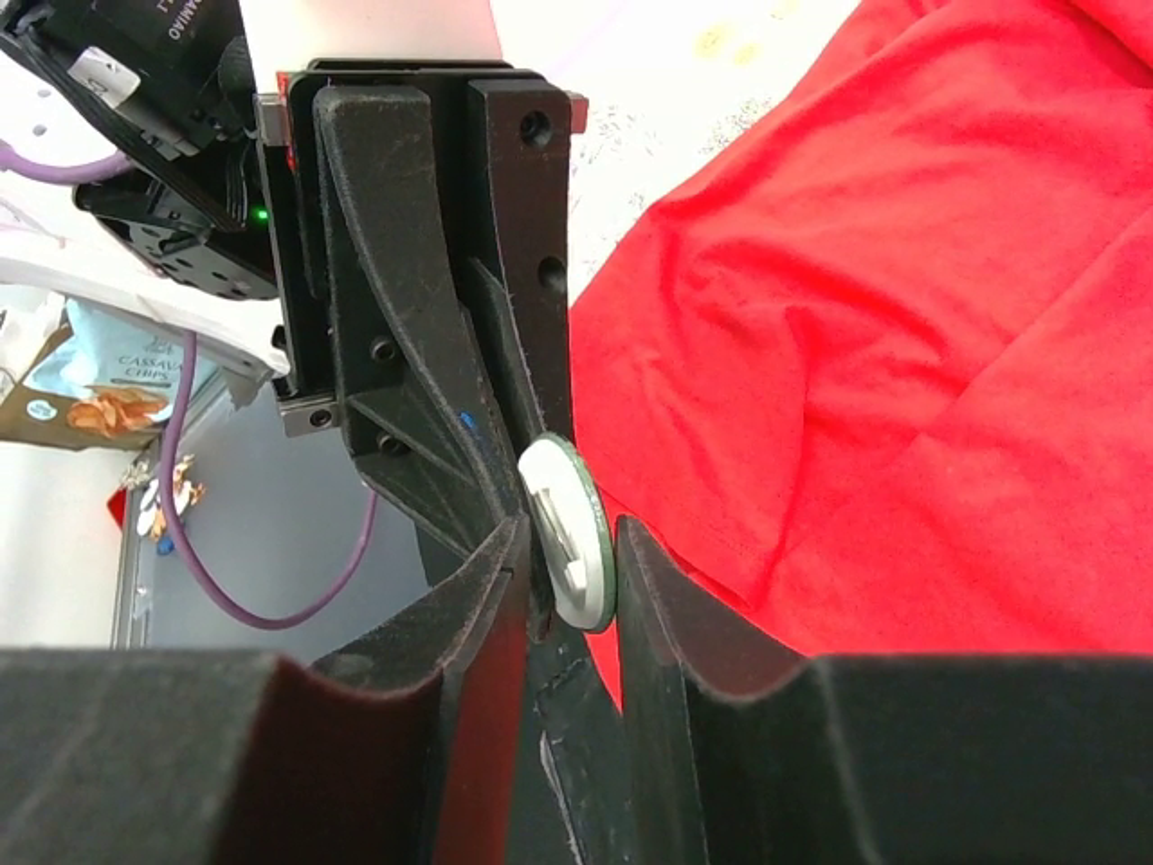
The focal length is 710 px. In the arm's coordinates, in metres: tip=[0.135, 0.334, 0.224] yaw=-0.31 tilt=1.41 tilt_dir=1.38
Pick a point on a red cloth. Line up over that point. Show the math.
Red cloth: at (862, 355)
Going straight down, the gripper lands at: (570, 531)
Error right in the picture ≈ 0.027 m
Error up in the picture ≈ 0.148 m
Picture right, in the arm's axes = (cos(yaw), sin(yaw)) = (cos(-0.31), sin(-0.31)) = (0.952, -0.305)
Picture up, in the arm's axes = (-sin(yaw), cos(yaw)) = (0.305, 0.952)
Move = error right · picture right + error up · picture up = 0.027 · (0.952, -0.305) + 0.148 · (0.305, 0.952) = (0.071, 0.133) m
New position = tip + move = (0.135, 0.334) + (0.071, 0.133) = (0.206, 0.467) m
Length of the move = √(0.071² + 0.133²) = 0.151 m
Lined up before moving (within 0.02 m)? 0.151 ≥ 0.02, so no
